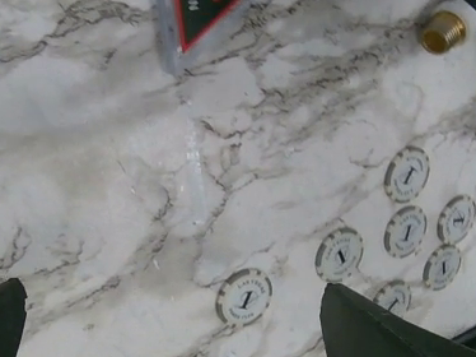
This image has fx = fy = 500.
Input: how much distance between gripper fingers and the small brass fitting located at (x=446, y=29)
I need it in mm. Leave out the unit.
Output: 251
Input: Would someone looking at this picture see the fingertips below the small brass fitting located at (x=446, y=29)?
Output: yes
